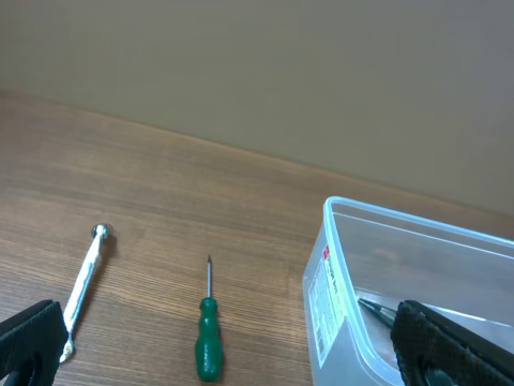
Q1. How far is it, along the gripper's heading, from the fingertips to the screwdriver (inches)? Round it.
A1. 5 in

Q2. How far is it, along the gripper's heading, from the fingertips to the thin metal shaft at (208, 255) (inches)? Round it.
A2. 9 in

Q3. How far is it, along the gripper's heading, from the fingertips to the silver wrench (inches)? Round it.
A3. 8 in

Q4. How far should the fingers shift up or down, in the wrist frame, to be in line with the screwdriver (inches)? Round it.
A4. 6 in down

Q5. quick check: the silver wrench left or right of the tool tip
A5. left

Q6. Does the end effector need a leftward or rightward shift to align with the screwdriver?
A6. left

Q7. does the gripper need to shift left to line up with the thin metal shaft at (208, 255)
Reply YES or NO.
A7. YES

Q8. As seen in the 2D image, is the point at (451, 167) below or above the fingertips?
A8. above

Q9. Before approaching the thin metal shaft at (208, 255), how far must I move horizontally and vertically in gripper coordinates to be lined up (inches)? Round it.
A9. 1 in left, 6 in down

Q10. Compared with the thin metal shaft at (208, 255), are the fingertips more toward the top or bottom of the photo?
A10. bottom

